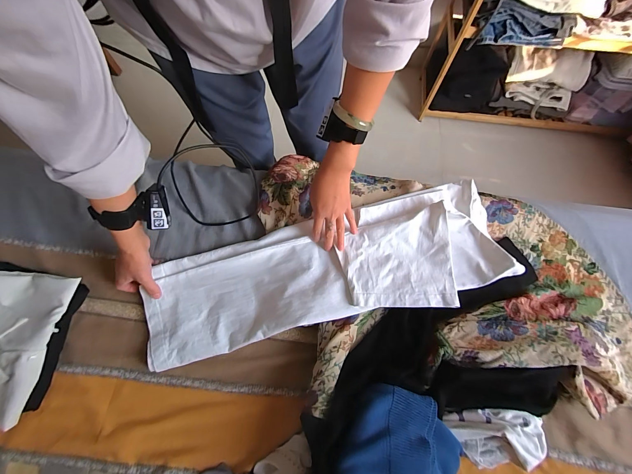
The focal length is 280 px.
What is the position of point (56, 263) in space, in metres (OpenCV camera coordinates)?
(-0.554, 0.057, 0.596)

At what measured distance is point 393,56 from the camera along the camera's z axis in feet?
1.105

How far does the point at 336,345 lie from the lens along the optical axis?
1.608ft

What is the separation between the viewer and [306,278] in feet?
1.773

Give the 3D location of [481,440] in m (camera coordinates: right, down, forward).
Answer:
(0.266, 0.327, 0.449)

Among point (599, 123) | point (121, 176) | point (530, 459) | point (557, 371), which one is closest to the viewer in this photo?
point (121, 176)

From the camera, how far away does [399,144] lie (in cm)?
146.8

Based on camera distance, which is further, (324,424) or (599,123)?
(599,123)

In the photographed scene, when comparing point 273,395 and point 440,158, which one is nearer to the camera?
point 273,395

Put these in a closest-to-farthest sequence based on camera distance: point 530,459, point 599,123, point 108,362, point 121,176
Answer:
point 121,176 < point 530,459 < point 108,362 < point 599,123

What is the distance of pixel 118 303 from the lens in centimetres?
57.3

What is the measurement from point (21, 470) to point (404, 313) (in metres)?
0.727

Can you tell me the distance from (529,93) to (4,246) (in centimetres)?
184.4

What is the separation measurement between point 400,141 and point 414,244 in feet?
3.526

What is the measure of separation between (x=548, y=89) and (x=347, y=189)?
4.192 feet

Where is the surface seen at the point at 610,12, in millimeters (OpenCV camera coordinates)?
(954, -725, 904)

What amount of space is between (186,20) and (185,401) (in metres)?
0.632

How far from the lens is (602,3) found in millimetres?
846

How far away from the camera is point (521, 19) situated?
90.4 cm

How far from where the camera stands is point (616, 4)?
2.928 ft

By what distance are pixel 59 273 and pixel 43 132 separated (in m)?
0.445

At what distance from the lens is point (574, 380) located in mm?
457

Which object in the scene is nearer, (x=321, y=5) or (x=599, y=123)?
(x=321, y=5)
